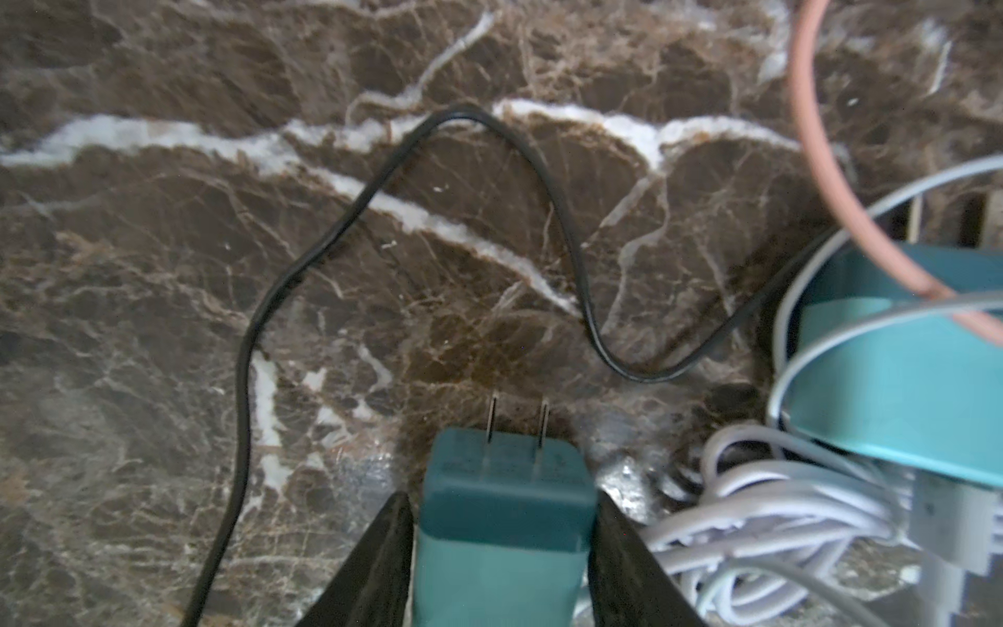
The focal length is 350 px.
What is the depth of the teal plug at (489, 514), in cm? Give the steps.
Real span ≈ 3.9 cm
Edge pixels: (421, 509), (593, 522)
Apparent span = sqrt((593 - 421)^2 + (522 - 509)^2) = 172 px
Distance from the camera = focal length * real span / apparent span = 350 * 3.9 / 172 = 7.9 cm
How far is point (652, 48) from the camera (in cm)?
9.1
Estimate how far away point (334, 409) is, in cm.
10.0
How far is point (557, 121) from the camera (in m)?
0.093
